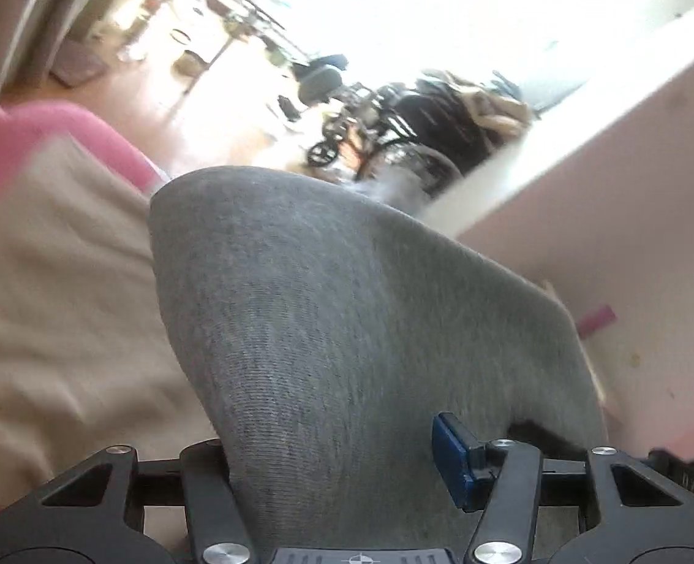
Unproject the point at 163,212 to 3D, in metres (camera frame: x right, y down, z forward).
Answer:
(-0.052, -0.020, 0.123)

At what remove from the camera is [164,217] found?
12.3 centimetres

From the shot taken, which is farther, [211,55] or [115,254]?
[211,55]

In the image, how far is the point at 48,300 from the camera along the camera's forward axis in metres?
0.236

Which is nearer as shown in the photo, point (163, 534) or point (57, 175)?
point (163, 534)

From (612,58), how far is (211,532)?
2246 millimetres

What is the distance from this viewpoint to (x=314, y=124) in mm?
2202

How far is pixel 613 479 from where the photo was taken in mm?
75

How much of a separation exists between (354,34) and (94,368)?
9.784ft

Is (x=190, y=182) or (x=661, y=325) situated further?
(x=661, y=325)

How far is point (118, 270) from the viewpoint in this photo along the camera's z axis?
29.6 centimetres

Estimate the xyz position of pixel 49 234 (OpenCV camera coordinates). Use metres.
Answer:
(-0.193, -0.034, 0.254)

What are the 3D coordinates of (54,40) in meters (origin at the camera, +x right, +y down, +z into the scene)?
(-0.812, -0.682, 0.961)

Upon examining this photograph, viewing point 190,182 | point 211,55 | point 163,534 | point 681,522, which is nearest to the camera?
point 681,522

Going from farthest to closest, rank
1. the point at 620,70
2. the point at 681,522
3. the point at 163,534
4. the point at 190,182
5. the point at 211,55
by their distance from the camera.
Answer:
1. the point at 211,55
2. the point at 620,70
3. the point at 163,534
4. the point at 190,182
5. the point at 681,522

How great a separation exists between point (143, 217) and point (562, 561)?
359 mm

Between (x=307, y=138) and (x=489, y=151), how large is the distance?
86.8 cm

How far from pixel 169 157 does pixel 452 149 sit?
1215mm

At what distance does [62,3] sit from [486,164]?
1.667m

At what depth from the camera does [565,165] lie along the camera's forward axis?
155.2cm

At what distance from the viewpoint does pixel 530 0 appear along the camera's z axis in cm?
246.1

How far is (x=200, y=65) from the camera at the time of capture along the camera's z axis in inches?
72.81

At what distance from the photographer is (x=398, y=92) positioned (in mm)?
1940
